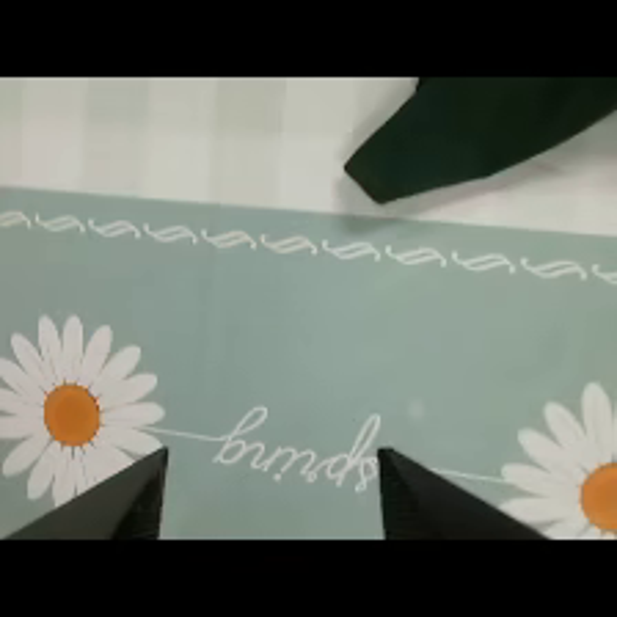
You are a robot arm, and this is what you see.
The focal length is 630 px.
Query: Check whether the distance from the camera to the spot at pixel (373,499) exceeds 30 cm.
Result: Yes
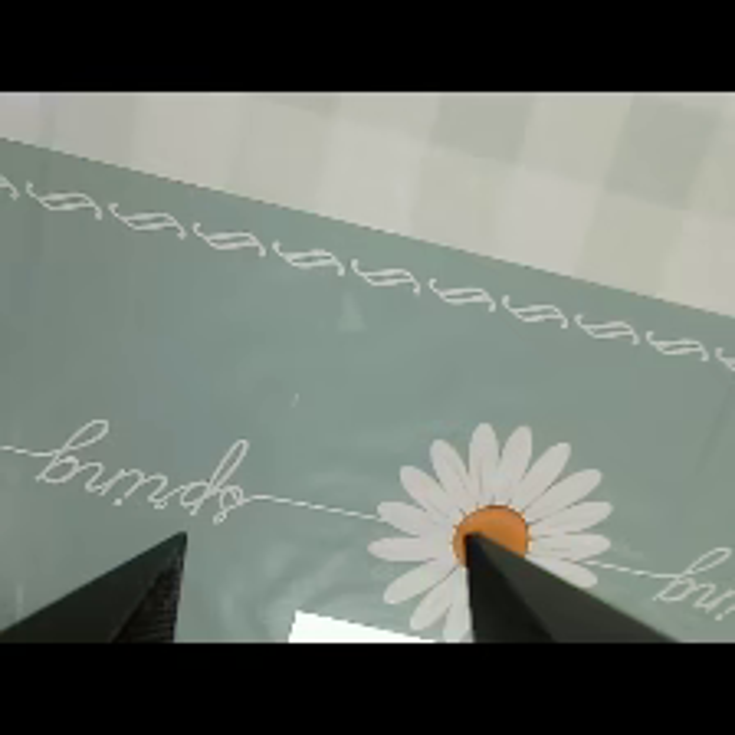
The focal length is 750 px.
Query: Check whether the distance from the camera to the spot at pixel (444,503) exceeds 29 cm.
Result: Yes
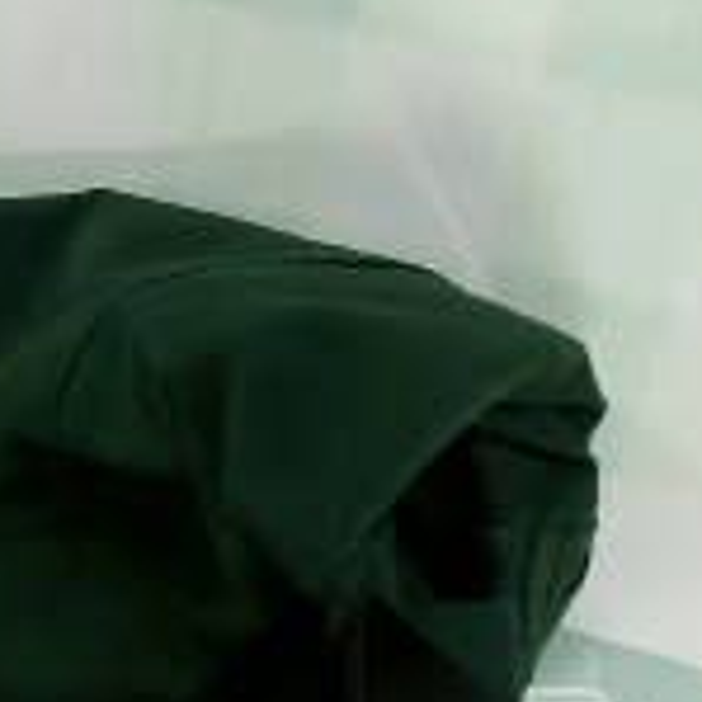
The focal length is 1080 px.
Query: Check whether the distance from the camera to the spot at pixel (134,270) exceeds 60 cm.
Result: No
